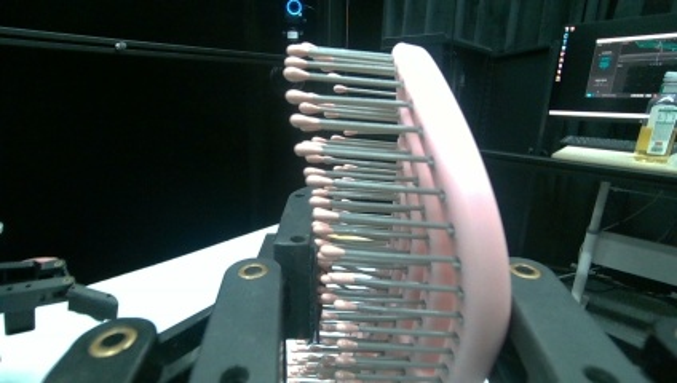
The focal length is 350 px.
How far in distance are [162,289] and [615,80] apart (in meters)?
1.57

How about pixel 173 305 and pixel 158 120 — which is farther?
pixel 158 120

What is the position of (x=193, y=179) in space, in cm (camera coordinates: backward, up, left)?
(-125.0, 4.3, 51.8)

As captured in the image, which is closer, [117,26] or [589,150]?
[117,26]

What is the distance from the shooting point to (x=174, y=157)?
1.18 meters

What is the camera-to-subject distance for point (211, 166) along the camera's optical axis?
50.73 inches

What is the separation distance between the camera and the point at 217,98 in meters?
1.24

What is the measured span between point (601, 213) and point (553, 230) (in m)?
0.21

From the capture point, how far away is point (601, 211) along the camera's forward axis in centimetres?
135.4

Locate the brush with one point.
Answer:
(447, 198)

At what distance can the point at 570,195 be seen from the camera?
145.6 centimetres

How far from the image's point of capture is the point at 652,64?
1182 millimetres

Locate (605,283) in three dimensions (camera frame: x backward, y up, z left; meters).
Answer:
(-1.741, -0.465, -1.356)

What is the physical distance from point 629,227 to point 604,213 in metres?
0.10

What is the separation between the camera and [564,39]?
1.31 meters

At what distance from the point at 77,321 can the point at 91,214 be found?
804 mm

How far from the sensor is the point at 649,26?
1165 mm

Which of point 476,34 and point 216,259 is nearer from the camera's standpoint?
point 216,259
